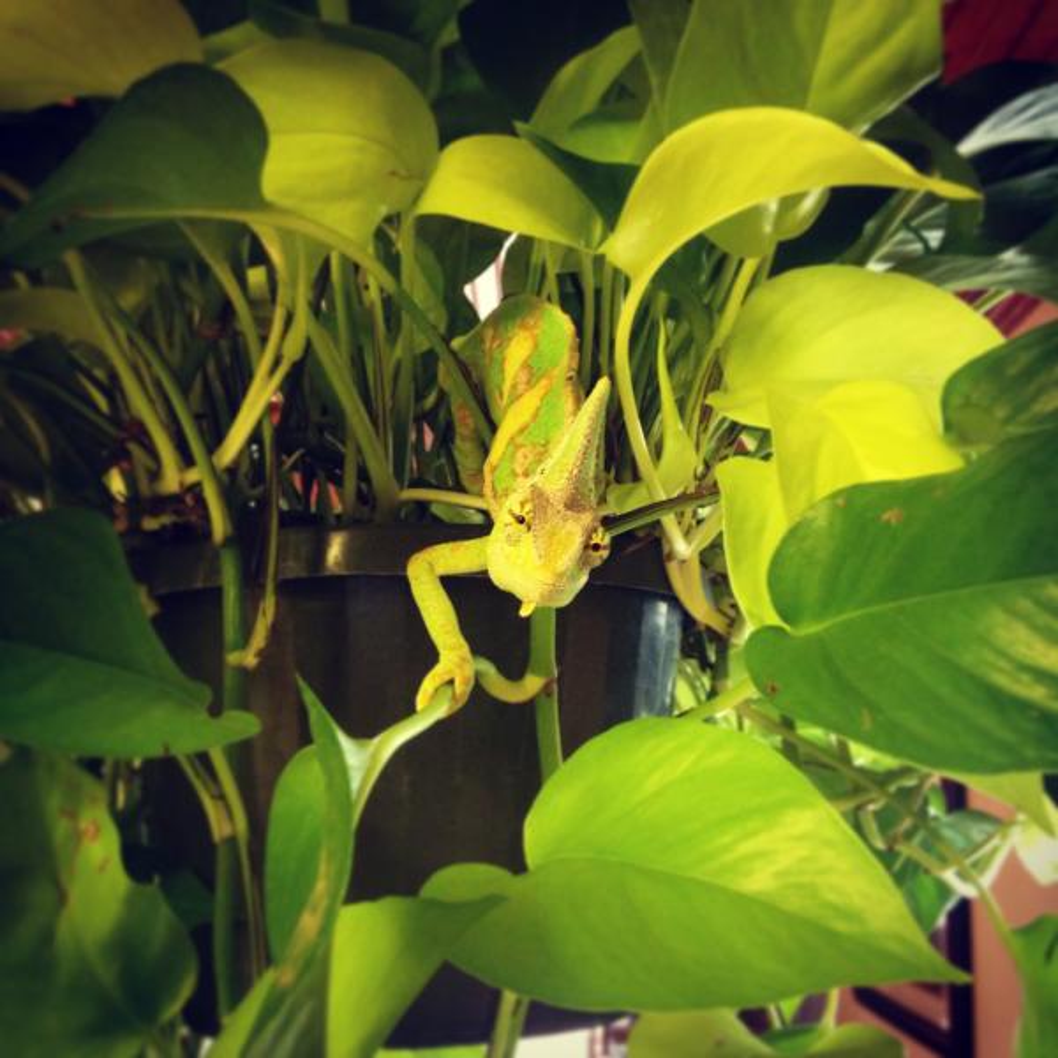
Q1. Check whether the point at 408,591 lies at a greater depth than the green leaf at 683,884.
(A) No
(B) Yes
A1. B

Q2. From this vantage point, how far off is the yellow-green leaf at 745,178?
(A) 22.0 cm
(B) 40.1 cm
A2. B

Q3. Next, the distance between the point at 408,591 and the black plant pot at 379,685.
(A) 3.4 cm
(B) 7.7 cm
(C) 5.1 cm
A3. A

